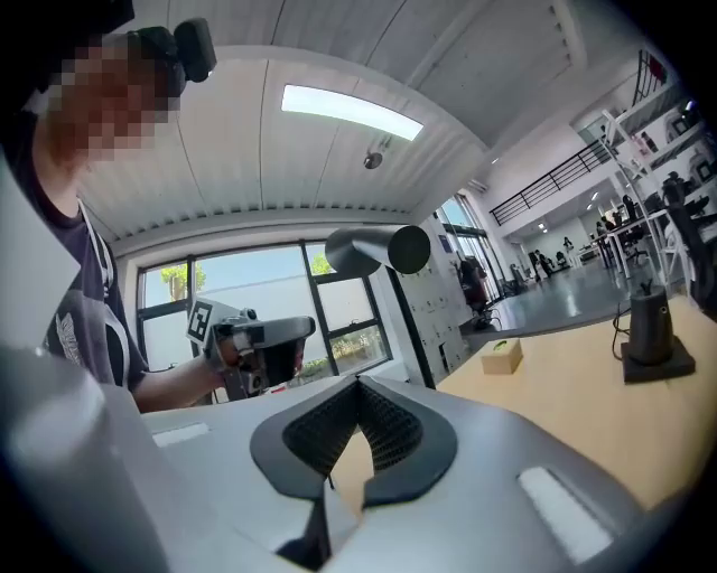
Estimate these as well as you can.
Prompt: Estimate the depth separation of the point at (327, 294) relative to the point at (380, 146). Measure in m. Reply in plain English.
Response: The difference in camera distance, the point at (327, 294) minus the point at (380, 146), is 0.95 m.

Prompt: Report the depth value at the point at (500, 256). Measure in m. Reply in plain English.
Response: The scene depth at the point at (500, 256) is 4.96 m.

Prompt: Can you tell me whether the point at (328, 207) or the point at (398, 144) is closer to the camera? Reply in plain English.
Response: In the comparison between the point at (328, 207) and the point at (398, 144), the closer to the camera is the point at (398, 144).

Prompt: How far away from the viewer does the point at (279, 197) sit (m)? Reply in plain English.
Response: The camera sees the point at (279, 197) at a depth of 1.89 m.

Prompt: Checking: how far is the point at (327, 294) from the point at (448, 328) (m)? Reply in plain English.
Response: Measured point to point, the point at (327, 294) and the point at (448, 328) are 1.84 m apart.

